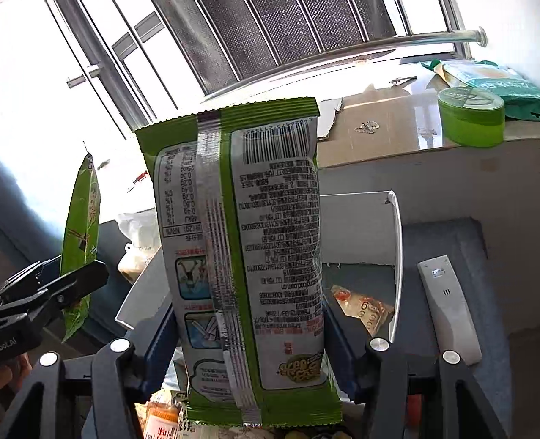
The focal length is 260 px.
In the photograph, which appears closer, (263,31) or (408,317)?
(408,317)

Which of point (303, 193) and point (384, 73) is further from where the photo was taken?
point (384, 73)

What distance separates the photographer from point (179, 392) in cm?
26.0

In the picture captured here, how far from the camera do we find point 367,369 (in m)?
0.070

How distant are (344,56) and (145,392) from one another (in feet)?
2.462

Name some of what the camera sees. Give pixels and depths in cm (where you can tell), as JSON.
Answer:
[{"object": "white remote", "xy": [449, 307], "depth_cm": 21.8}, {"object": "green tape roll", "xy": [470, 116]}, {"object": "dark table", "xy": [476, 290]}]

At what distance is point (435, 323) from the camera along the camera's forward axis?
225 millimetres

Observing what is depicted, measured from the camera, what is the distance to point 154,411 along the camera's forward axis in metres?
0.215

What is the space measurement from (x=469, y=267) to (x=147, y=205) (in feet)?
1.839

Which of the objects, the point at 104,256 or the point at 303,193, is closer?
the point at 303,193

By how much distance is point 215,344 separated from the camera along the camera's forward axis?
0.095 m

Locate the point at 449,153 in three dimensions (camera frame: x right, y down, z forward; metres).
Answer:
(0.232, -0.085, 0.269)

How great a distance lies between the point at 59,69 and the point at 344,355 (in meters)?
1.052

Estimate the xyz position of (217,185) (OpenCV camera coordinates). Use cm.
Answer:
(-2.0, -1.3, 9.8)

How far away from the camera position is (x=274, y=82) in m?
0.679

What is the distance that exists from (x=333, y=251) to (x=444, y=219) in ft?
0.611

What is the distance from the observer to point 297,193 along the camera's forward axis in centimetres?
9.6

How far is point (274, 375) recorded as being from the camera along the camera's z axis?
0.312 ft
